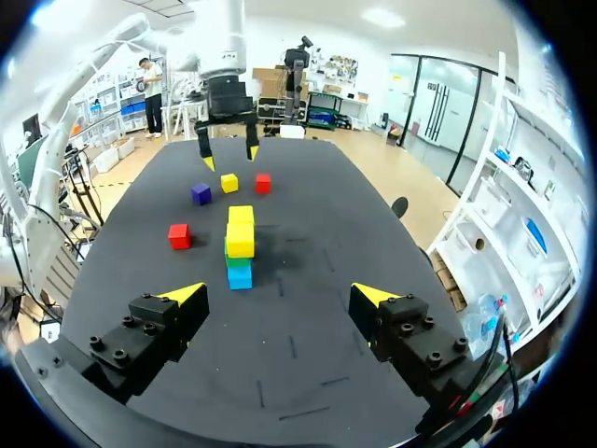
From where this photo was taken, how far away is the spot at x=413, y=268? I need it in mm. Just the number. 300
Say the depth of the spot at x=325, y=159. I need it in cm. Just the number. 61.5
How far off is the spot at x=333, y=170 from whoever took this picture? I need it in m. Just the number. 0.558
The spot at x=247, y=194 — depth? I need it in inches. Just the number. 16.6
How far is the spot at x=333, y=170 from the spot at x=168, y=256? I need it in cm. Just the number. 47.9
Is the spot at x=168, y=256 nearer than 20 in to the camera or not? yes
